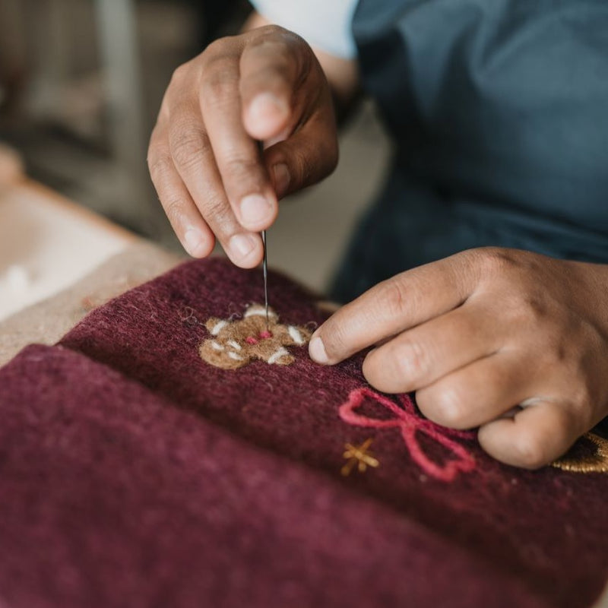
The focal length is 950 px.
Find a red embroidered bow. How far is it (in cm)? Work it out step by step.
Location: (410, 432)
Opposite edges: (349, 395), (473, 467)
Size in pixels = sqrt((473 - 349)^2 + (467 - 395)^2) = 143 px
True size ≈ 5.2 cm
Depth = focal length * true size / size in pixels = 950 * 5.2 / 143 = 34.5 cm
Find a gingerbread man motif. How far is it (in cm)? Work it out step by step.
Location: (251, 340)
Opposite edges: (201, 345), (310, 334)
Size in pixels = sqrt((310 - 201)^2 + (345 - 334)^2) = 110 px
True size ≈ 4.4 cm
Depth = focal length * true size / size in pixels = 950 * 4.4 / 110 = 38.0 cm
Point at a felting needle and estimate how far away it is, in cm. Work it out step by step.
Location: (265, 255)
Opposite edges: (261, 141), (268, 330)
Size in pixels = sqrt((268 - 261)^2 + (330 - 141)^2) = 189 px
True size ≈ 7.6 cm
Depth = focal length * true size / size in pixels = 950 * 7.6 / 189 = 38.2 cm
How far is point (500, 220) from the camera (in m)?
0.51
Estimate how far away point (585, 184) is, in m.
0.47
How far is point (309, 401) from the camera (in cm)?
34.9
